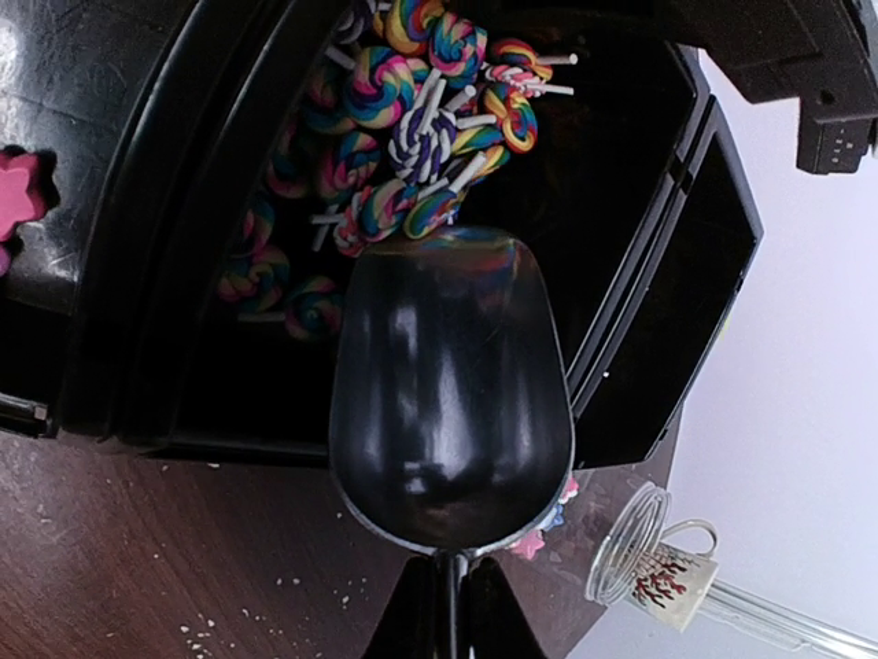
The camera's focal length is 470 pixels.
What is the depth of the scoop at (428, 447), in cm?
11.7
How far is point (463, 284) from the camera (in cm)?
12.4
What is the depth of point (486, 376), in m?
0.12
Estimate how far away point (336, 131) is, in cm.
12.2
